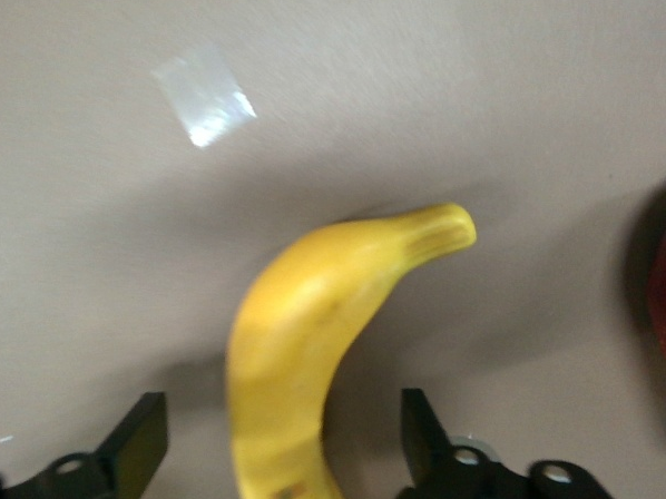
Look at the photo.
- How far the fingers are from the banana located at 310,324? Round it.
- around 5 centimetres
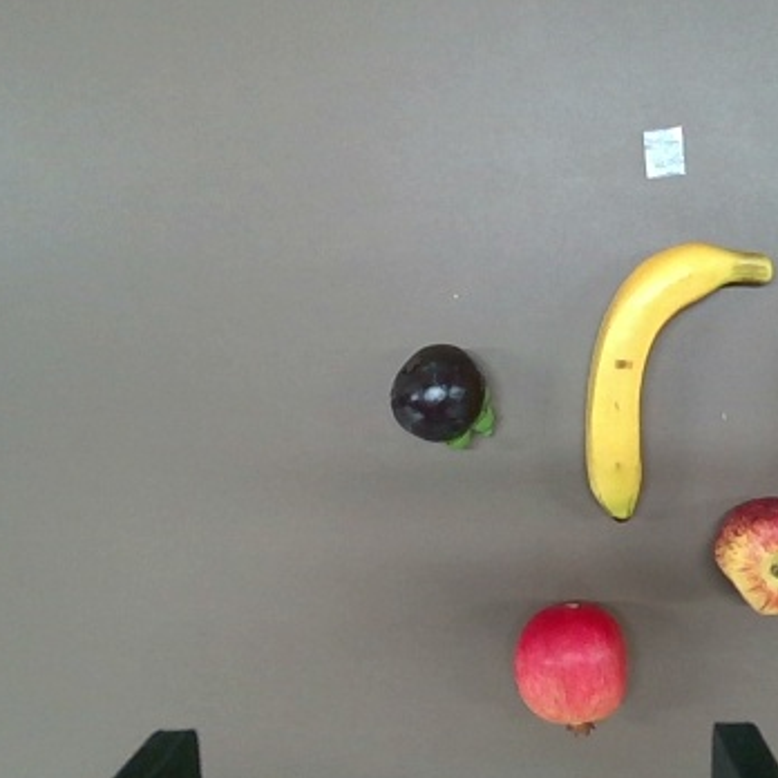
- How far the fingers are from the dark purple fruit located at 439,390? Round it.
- around 39 centimetres
